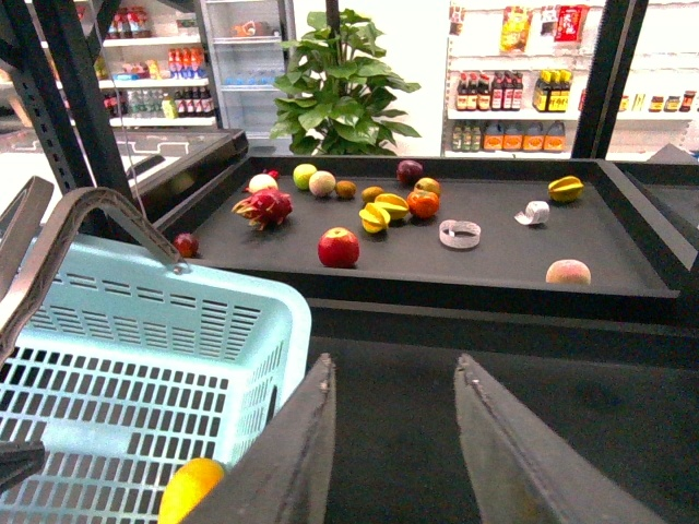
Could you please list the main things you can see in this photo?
I can see a shopping basket, various fruits, a dark display counter, a roll of white tape, a leafy green plant, and shelves of bottles and other goods.

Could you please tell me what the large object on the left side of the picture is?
It is a light teal plastic shopping basket with a brown handle.

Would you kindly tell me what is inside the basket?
A yellow-orange fruit is in the basket.

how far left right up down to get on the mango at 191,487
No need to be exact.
17 centimeters left, 33 centimeters down

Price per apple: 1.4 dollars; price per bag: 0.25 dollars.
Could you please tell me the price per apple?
The price per apple is 1.4 dollars.

